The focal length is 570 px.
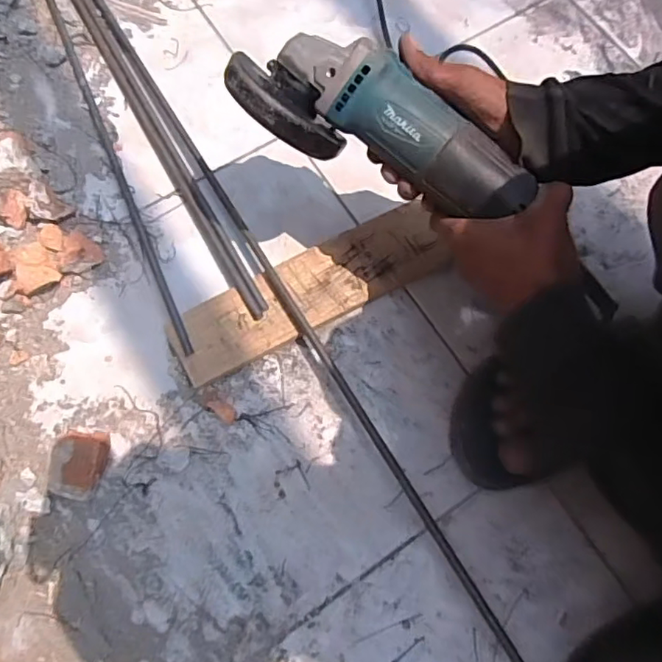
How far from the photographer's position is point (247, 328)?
1.751 ft

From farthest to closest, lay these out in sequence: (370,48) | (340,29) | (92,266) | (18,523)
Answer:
(340,29)
(92,266)
(18,523)
(370,48)

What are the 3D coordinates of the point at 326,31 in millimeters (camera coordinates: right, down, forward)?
(-6, -348, 631)

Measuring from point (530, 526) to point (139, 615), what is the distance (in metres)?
0.34

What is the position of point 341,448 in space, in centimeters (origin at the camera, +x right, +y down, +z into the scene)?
(0.8, 10.1, 52.8)

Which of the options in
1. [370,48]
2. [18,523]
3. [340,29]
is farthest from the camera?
[340,29]

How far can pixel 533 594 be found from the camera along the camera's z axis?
1.681 feet

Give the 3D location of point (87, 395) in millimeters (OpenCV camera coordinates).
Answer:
(-222, 56, 518)

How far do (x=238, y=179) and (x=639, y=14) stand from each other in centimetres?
53.1

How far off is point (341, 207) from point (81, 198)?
266mm

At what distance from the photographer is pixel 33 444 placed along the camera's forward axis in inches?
19.81

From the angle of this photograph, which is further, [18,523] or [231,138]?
[231,138]

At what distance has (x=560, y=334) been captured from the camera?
21.36 inches

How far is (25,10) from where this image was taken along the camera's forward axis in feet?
1.98

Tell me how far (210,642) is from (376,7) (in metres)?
0.67

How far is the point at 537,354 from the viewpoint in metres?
0.54

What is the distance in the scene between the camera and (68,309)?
535 mm

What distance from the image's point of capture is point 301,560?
0.50m

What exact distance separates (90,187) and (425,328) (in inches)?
14.41

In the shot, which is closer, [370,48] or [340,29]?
[370,48]

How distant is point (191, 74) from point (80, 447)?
0.41 meters

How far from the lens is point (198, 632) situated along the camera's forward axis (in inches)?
19.00

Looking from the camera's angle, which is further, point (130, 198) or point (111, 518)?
point (130, 198)
